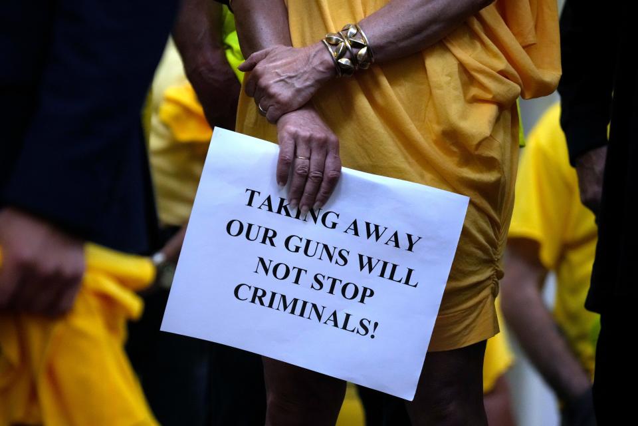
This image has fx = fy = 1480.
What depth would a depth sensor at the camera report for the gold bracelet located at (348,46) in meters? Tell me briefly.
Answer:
Depth: 1.6 metres.
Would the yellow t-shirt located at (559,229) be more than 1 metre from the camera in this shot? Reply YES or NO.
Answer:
YES
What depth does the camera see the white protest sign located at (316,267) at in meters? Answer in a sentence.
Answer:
The depth is 1.6 metres.
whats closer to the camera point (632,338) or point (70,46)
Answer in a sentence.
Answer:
Point (70,46) is nearer the lens.
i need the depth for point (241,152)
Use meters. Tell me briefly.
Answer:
Around 1.6 metres.
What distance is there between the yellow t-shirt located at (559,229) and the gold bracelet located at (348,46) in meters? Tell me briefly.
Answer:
Around 0.9 metres.
